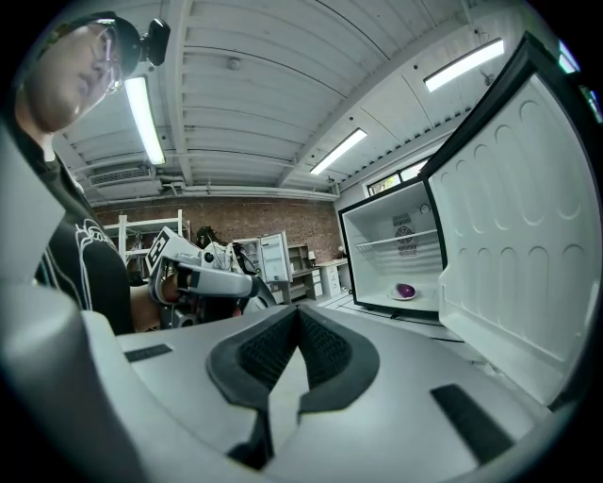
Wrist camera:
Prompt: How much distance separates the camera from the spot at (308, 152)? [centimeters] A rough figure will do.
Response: 223 cm

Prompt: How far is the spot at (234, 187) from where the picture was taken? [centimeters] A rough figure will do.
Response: 265 cm

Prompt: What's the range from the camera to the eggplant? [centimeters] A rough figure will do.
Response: 47 cm

